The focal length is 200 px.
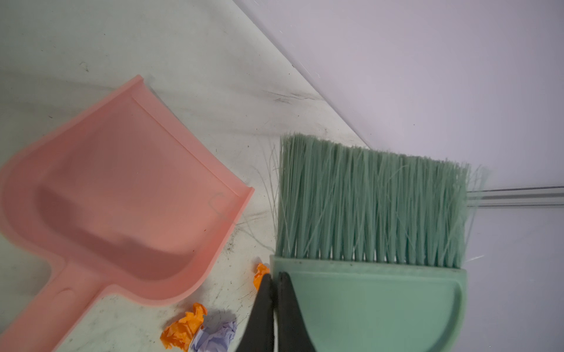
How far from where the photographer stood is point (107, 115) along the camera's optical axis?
160mm

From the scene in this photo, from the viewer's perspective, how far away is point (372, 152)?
0.402ft

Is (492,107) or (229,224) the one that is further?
(492,107)

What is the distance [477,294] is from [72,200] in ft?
2.321

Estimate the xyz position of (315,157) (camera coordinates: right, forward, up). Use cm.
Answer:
(2.2, 11.4, 0.9)

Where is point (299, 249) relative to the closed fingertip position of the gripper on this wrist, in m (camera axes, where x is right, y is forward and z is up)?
(0.012, 0.008, 0.015)

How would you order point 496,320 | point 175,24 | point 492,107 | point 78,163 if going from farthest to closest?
point 496,320
point 492,107
point 175,24
point 78,163

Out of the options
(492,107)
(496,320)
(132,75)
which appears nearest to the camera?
(132,75)

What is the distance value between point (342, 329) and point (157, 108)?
0.692 feet

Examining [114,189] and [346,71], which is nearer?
[114,189]

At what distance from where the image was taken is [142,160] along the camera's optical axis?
172 mm

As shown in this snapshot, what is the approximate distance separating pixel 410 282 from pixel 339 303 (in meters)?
0.043

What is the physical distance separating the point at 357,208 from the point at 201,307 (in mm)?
151

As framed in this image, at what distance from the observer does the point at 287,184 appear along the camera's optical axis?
11.1 centimetres

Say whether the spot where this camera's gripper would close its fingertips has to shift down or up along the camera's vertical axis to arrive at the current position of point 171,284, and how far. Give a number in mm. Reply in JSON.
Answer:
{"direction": "down", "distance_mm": 35}

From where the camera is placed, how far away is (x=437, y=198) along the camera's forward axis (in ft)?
0.401

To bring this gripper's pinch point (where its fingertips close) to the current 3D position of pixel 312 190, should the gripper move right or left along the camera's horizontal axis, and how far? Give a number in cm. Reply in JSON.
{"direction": "right", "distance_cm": 2.0}

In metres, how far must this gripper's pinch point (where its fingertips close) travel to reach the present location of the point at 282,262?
0.012

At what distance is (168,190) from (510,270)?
2.198 feet

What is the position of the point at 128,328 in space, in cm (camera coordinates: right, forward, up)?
(-11.4, 15.2, -11.2)

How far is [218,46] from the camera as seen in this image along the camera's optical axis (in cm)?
23.3

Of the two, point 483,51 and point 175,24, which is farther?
point 483,51

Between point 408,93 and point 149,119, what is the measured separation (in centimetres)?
37.5

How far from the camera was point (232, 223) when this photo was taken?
208 millimetres

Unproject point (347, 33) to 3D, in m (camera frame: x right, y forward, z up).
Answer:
(0.099, 0.278, 0.184)

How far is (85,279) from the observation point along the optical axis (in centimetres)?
13.5

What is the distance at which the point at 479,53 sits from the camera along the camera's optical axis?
256 mm
